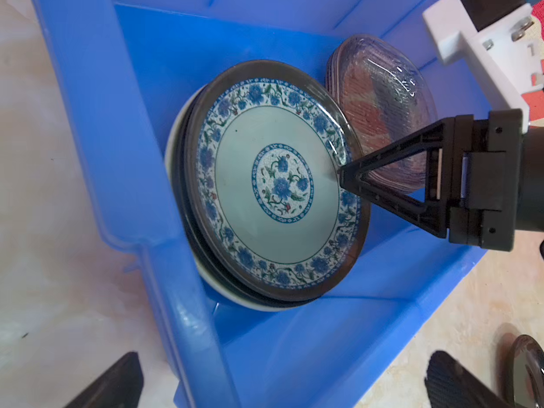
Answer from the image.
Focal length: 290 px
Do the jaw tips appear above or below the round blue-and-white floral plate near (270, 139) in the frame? Below.
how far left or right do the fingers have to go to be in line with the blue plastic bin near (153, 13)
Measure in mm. 89mm to the left.
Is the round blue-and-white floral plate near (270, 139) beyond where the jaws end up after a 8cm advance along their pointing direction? Yes.
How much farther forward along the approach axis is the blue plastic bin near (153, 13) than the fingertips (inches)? Roughly 6.9in.
